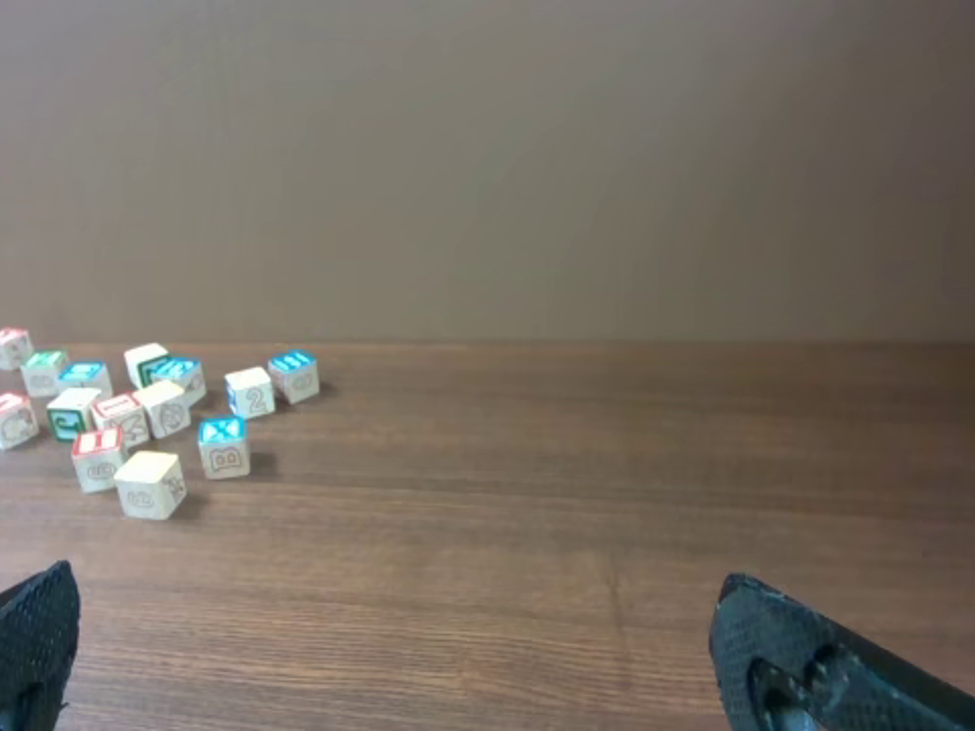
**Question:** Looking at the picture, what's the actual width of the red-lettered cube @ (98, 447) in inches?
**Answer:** roughly 1.3 inches

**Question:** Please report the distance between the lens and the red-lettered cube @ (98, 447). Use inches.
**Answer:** roughly 17.2 inches

